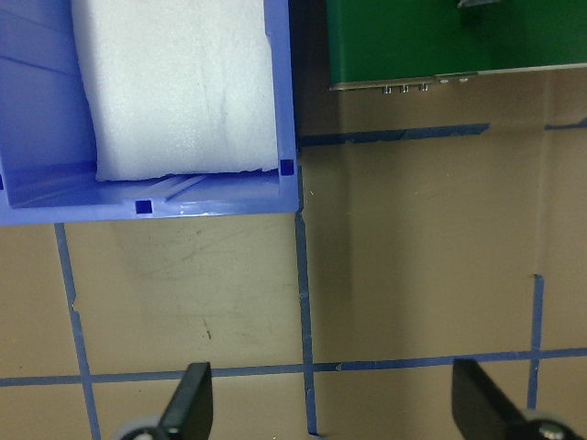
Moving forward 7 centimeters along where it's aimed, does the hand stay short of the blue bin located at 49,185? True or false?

true

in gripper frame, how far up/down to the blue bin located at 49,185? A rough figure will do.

7 centimeters up

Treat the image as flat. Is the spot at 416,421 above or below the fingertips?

below

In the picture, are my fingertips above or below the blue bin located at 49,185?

below

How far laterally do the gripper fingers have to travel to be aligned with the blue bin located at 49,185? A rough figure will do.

20 centimeters left

